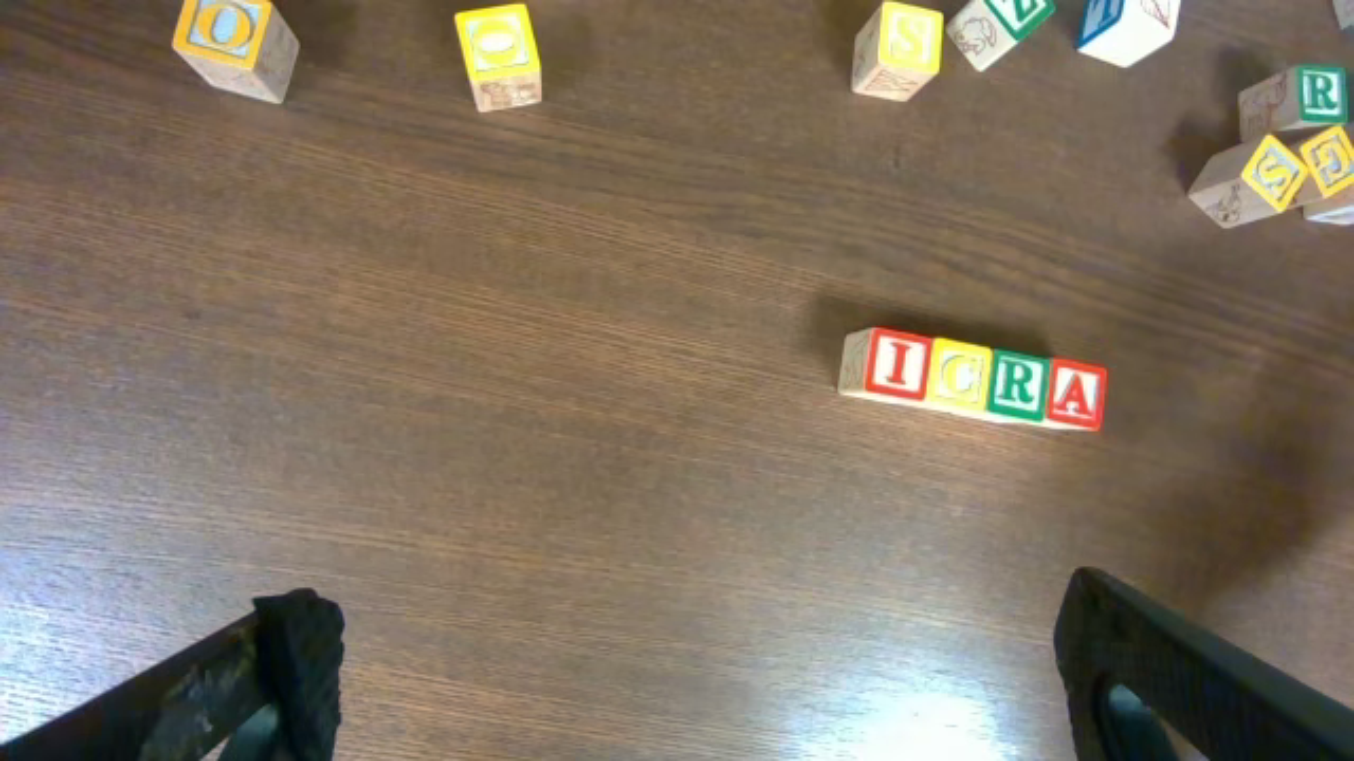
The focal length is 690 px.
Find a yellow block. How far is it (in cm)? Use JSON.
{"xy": [961, 360], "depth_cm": 31.6}
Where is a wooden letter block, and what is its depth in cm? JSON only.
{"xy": [895, 66], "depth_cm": 31.7}
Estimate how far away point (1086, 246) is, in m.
0.363
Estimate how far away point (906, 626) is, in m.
0.336
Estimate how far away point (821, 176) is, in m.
0.340
